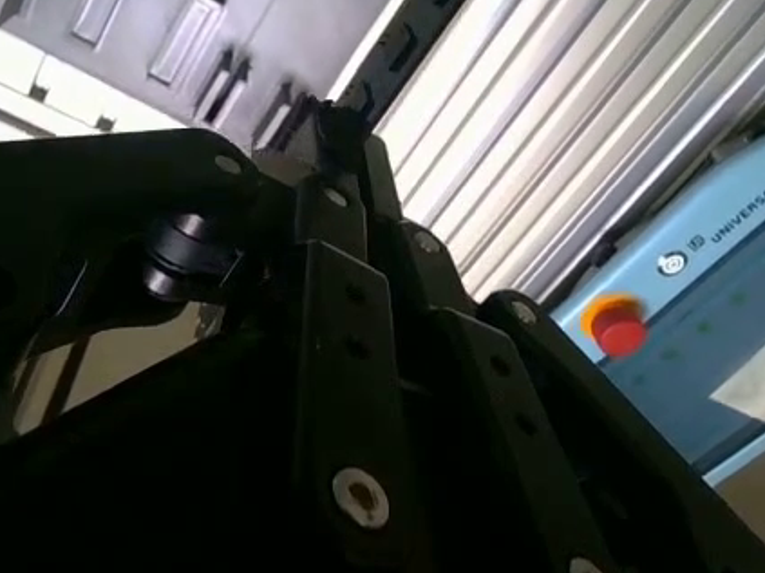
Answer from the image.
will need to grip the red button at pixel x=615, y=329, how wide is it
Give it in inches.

1.1in

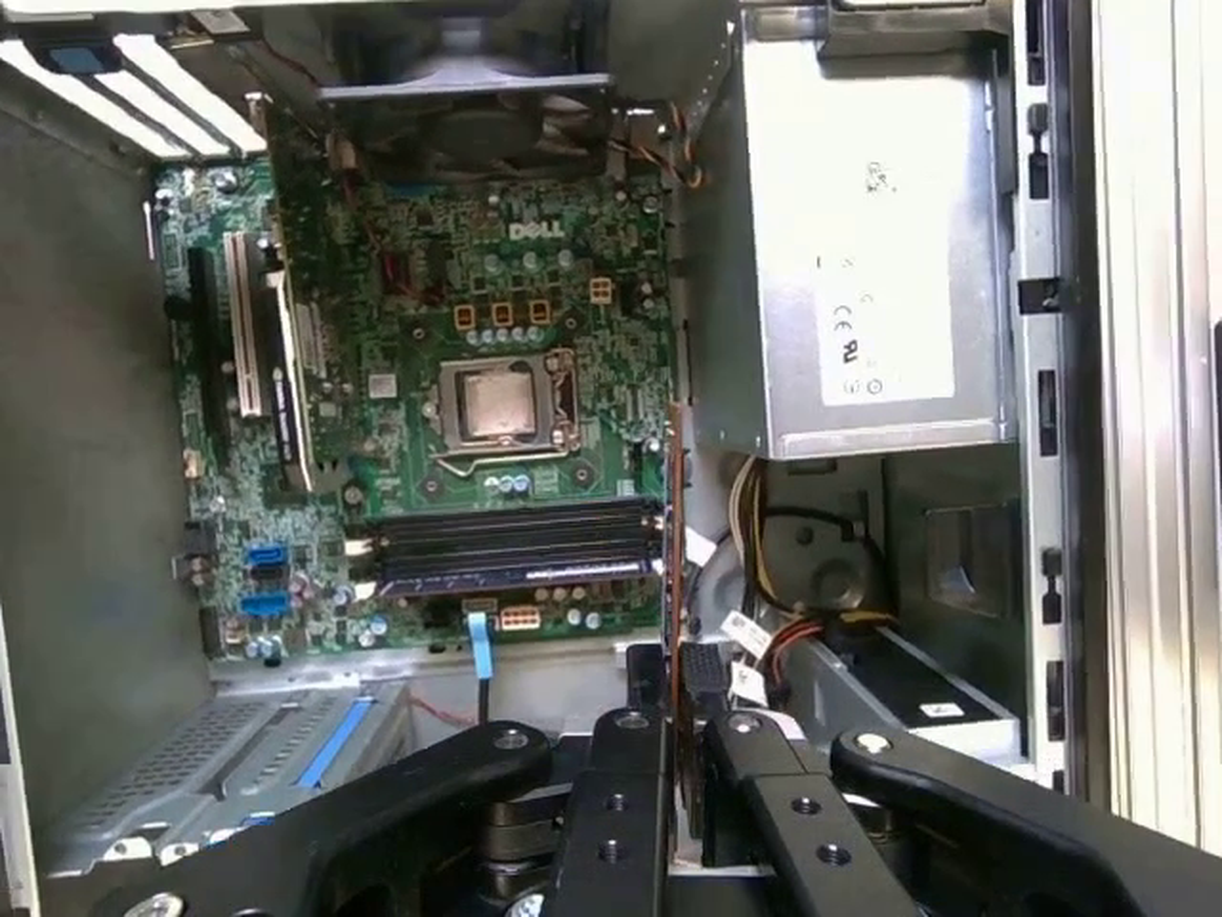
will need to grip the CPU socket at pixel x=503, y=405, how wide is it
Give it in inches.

1.8in

